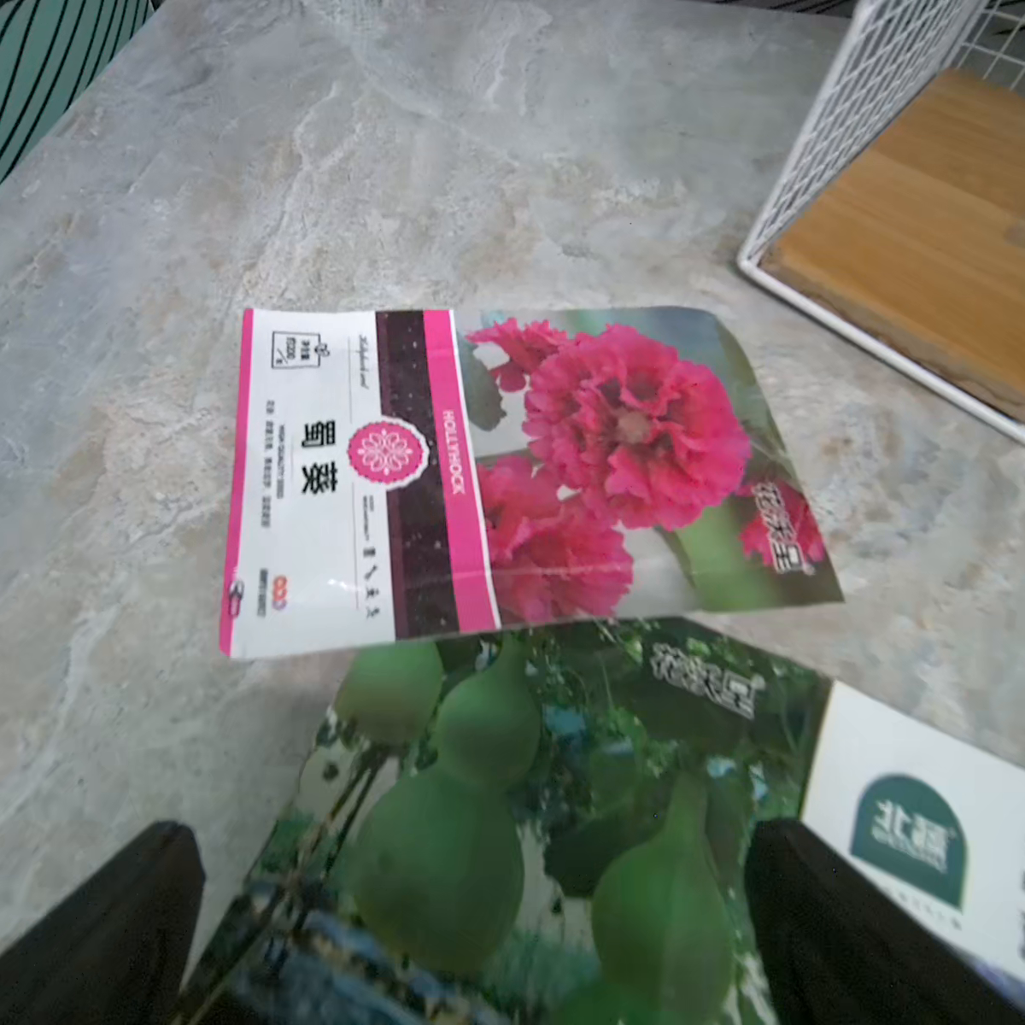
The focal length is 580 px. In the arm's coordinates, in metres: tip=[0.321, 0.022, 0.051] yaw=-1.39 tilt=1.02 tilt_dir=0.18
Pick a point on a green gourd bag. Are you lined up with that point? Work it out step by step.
Green gourd bag: pixel (534, 798)
Going straight down, the gripper lands at: (475, 858)
Offset right in the image ≈ 0.014 m
Offset up in the image ≈ 0.012 m
Image right, in the arm's axes = (cos(yaw), sin(yaw)) = (cos(-1.39), sin(-1.39)) = (0.180, -0.984)
Image up, in the arm's axes = (-sin(yaw), cos(yaw)) = (0.984, 0.180)
Move = offset right × image right + offset up × image up = 0.014 × (0.180, -0.984) + 0.012 × (0.984, 0.180) = (0.014, -0.012) m
Goal = tip + move = (0.321, 0.022) + (0.014, -0.012) = (0.335, 0.010) m
Distance to move = √(0.014² + (-0.012)²) = 0.018 m
Lined up (within 0.02 m)? 0.018 < 0.02, so yes
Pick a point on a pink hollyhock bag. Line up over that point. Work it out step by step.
Pink hollyhock bag: pixel (514, 477)
Going straight down, the gripper lands at: (475, 858)
Offset right in the image ≈ 0.013 m
Offset up in the image ≈ 0.096 m
Image right, in the arm's axes = (cos(yaw), sin(yaw)) = (cos(-1.39), sin(-1.39)) = (0.180, -0.984)
Image up, in the arm's axes = (-sin(yaw), cos(yaw)) = (0.984, 0.180)
Move = offset right × image right + offset up × image up = 0.013 × (0.180, -0.984) + 0.096 × (0.984, 0.180) = (0.097, 0.004) m
Goal = tip + move = (0.321, 0.022) + (0.097, 0.004) = (0.418, 0.026) m
Distance to move = √(0.097² + 0.004²) = 0.097 m
Lined up before the move (within 0.02 m)? 0.097 ≥ 0.02, so no
